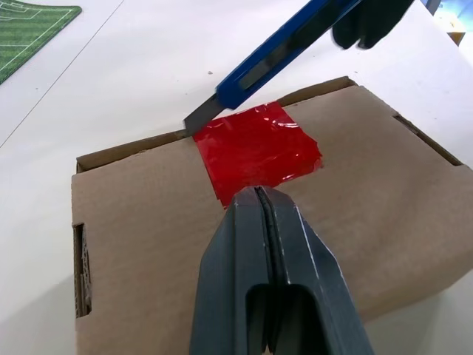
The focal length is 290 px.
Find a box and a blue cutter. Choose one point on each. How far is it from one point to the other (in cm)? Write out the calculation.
Box: pixel (388, 201), depth ~ 10.5 cm
Blue cutter: pixel (319, 15), depth ~ 11.7 cm
Offset in the image plane ~ 7.8 cm
Depth offset = 11.7 - 10.5 = 1.2 cm
Total distance = sqrt(offset in the image plane**2 + depth offset**2) = sqrt(7.8**2 + 1.2**2) = 7.9 cm
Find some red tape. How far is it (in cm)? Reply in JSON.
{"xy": [253, 147], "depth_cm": 12.8}
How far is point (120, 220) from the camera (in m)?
0.108
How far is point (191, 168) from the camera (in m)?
0.122
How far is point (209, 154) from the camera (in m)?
0.127
